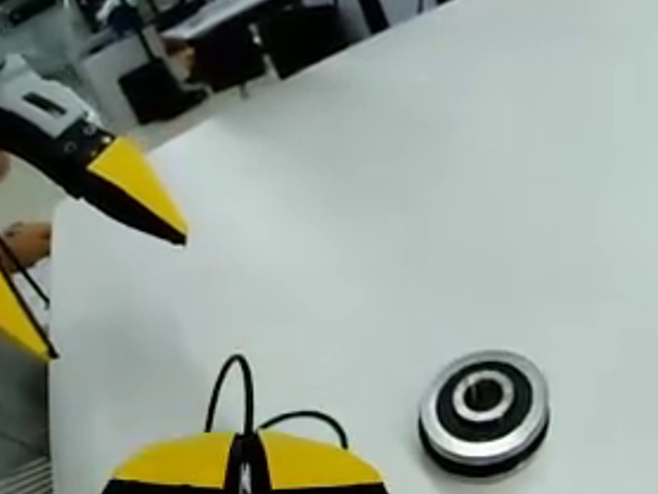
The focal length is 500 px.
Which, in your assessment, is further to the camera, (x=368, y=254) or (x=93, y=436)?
(x=368, y=254)

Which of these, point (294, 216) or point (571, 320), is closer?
point (571, 320)

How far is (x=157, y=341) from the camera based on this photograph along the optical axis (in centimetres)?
25.2

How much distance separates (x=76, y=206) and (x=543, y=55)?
477 mm

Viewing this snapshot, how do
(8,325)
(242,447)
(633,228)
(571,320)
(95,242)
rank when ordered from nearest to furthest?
(242,447) → (8,325) → (571,320) → (633,228) → (95,242)

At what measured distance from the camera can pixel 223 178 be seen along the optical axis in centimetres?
39.9

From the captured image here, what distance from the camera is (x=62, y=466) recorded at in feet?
0.63

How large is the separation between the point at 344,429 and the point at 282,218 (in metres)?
0.17

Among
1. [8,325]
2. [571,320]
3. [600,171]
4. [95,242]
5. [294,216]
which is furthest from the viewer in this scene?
[95,242]

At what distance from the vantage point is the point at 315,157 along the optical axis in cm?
37.4

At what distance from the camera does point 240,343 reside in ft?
0.77

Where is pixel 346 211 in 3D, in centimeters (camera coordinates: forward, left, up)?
(29.8, -1.1, 2.1)

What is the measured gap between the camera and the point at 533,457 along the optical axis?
143 millimetres

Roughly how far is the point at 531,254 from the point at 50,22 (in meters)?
4.60

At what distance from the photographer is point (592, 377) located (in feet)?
0.52

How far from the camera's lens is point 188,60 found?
3.33 meters

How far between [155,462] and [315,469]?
0.03 metres

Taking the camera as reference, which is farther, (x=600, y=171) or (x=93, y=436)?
(x=600, y=171)

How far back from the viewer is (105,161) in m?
0.17

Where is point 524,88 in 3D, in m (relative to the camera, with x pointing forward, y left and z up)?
(0.352, -0.154, 0.115)

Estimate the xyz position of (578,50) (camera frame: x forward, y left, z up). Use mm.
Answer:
(376, -225, 160)

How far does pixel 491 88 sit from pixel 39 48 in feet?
14.65

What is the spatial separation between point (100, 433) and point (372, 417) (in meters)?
0.13
